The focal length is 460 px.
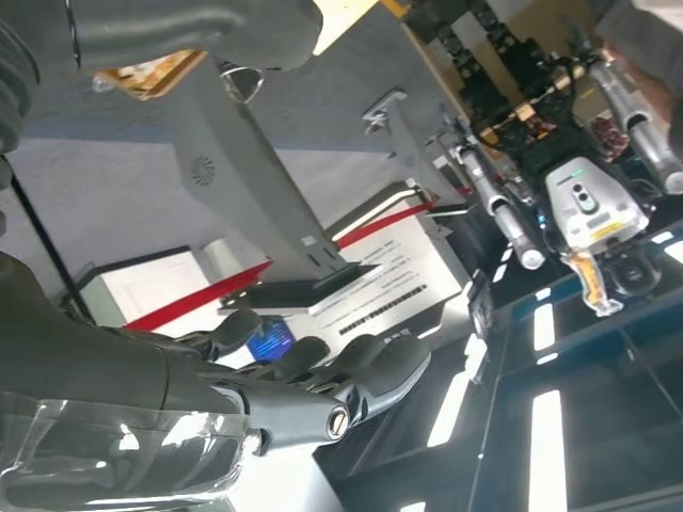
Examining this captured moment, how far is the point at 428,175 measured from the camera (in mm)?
3625

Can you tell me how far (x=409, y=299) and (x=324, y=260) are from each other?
16.747 ft

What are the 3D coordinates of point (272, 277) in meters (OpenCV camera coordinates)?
(-0.202, 0.064, 1.334)

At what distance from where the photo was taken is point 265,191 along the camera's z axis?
53.74 inches

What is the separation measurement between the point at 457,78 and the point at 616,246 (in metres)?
1.03

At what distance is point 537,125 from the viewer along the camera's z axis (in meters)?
2.02

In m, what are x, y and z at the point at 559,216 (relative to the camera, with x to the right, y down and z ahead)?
(0.880, -0.162, 1.910)

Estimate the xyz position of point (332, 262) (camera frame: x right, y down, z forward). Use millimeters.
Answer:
(-28, 20, 1332)

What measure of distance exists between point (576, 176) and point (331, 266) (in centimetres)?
112.8

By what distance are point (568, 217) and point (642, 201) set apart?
0.28m

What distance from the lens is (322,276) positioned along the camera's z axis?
1.24 m

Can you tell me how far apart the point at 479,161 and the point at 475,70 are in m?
0.43

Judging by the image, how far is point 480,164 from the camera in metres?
2.10

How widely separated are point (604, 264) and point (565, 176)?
456mm

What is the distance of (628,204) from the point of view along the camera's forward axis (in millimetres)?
1815

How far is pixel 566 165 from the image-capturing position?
183.8 cm

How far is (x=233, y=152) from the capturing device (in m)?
1.34

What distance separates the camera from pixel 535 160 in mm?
1926
